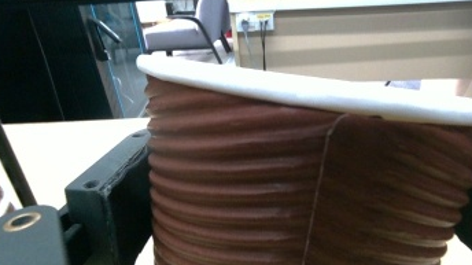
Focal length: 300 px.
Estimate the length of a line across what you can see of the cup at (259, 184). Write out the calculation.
Actual span ≈ 7.1 cm
Opposite edges: (152, 171), (458, 208)
Apparent span = √((458 - 152)² + (208 - 171)²) = 308 px
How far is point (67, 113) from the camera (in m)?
1.269
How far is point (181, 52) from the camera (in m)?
3.478
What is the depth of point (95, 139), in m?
0.347
